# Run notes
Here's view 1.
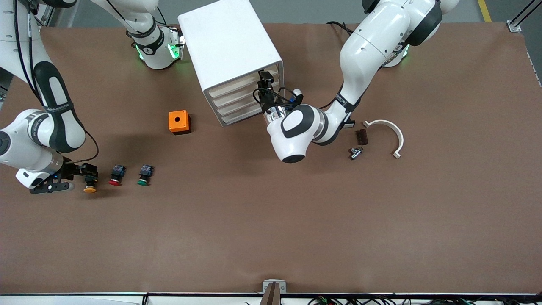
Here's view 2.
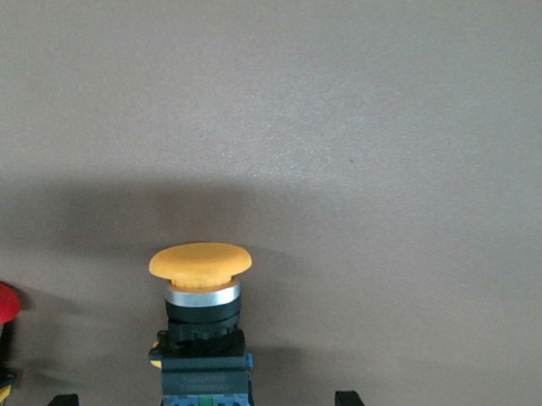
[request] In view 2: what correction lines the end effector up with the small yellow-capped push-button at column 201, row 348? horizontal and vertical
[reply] left 0.2cm; up 1.8cm
